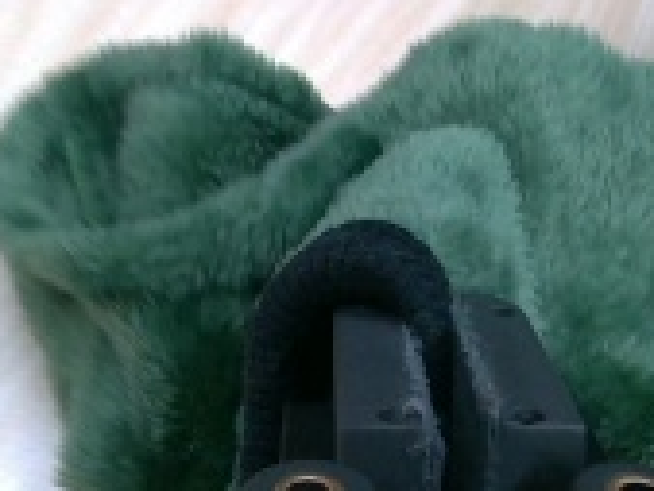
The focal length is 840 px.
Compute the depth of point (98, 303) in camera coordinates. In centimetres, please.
15 centimetres
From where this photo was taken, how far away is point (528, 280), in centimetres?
12 centimetres
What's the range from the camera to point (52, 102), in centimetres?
20 centimetres
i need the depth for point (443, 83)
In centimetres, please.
16 centimetres
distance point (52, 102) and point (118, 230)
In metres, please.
0.06 metres
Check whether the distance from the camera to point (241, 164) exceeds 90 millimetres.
Yes
